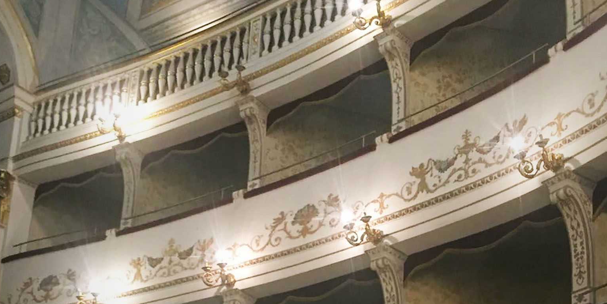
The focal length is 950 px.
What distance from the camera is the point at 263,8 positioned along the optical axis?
1271 centimetres

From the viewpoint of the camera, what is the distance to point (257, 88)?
12.4 meters

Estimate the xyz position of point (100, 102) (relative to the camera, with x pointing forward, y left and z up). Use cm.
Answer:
(1406, 300, 73)

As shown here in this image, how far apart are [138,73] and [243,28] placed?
6.23 ft

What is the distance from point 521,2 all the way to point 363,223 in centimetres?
302

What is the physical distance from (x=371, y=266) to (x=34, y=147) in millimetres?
6506

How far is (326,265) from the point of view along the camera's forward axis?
1043cm

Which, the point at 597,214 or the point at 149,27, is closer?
the point at 597,214

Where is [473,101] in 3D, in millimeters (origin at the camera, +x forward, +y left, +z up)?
(9665, -1720, 516)

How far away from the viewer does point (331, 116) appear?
12.7 m

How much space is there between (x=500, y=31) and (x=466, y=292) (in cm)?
306

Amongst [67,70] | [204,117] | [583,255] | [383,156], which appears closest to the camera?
[583,255]

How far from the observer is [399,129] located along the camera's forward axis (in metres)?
10.6

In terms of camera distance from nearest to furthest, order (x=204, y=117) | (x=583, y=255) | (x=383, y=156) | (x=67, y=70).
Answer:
(x=583, y=255) → (x=383, y=156) → (x=204, y=117) → (x=67, y=70)

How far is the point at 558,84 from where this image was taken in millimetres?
8768

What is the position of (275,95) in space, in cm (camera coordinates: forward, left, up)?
(1234, 37, 73)

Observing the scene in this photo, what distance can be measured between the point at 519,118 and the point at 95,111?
713 cm

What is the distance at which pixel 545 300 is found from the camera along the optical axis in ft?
33.9

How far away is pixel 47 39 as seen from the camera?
1583cm

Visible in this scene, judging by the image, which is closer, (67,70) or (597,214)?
(597,214)

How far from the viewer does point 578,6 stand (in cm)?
915

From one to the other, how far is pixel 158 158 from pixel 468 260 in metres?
5.33
